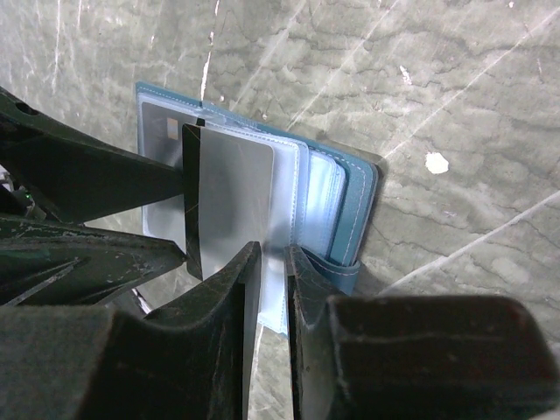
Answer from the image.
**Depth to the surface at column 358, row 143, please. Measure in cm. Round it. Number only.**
13

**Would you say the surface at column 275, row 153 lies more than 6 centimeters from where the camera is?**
Yes

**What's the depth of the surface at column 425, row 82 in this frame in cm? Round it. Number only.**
11

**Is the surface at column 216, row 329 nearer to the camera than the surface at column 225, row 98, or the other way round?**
surface at column 216, row 329

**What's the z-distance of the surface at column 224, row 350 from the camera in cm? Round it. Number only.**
7

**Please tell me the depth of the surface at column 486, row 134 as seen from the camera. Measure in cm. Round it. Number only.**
10

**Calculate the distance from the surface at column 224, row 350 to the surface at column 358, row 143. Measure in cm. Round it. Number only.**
9

